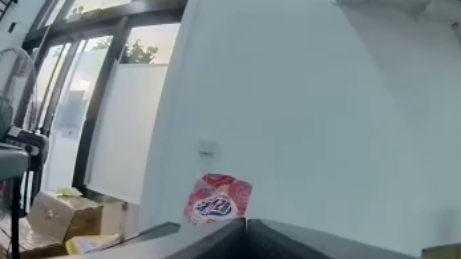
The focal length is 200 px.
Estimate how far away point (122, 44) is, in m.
1.979
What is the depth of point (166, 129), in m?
1.251
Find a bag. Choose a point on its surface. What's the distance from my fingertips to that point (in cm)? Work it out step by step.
Where the fingertips would meet: pixel (233, 215), depth: about 10.7 cm
Bag: pixel (215, 199), depth: about 66.2 cm
Forward = object depth - fingertip depth = 66.2 - 10.7 = 55.5 cm
Right of the fingertips: about -9.6 cm
Down from the fingertips: about 21.8 cm
Distance = sqrt(forward^2 + right^2 + down^2) = sqrt(55.5^2 + (-9.6)^2 + 21.8^2) = 60.4 cm
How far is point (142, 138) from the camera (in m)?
1.627
